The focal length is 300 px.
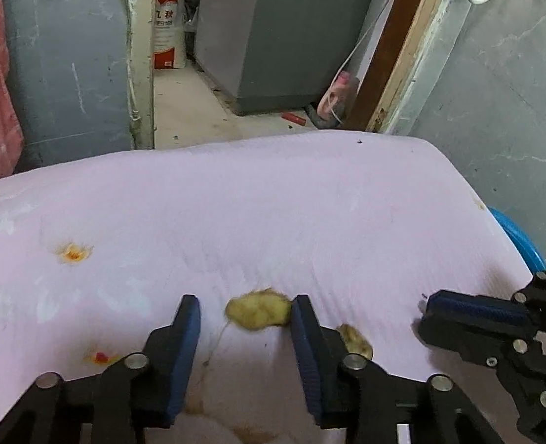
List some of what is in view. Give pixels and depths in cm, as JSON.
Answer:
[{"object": "smaller scrap", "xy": [354, 339], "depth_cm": 11.7}, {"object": "larger scrap", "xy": [255, 311], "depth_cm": 11.8}, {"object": "grey washing machine", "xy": [285, 8], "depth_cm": 80.2}, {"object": "pink flowered cloth", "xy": [290, 210], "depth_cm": 15.6}, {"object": "sack", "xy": [169, 22], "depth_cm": 109.8}]

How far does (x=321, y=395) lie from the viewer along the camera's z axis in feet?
0.229

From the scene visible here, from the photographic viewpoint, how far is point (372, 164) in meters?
0.198

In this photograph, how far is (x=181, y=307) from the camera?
0.342 ft

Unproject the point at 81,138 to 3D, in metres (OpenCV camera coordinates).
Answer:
(-0.377, -0.171, 0.499)

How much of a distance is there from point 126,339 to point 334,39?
3.857 feet

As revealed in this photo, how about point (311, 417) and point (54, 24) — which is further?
point (54, 24)

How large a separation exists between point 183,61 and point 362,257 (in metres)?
1.461

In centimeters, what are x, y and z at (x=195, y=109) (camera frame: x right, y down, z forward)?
(-29.2, -43.6, 108.4)

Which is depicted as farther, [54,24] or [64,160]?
[64,160]

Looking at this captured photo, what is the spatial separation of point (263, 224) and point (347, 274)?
0.152 ft

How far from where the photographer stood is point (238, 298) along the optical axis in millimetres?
120

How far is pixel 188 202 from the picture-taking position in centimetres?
14.5

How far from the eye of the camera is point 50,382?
0.057 meters

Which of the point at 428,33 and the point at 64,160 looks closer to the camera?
the point at 64,160

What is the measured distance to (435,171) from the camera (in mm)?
216

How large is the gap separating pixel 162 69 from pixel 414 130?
1134 mm

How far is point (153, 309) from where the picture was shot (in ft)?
0.357
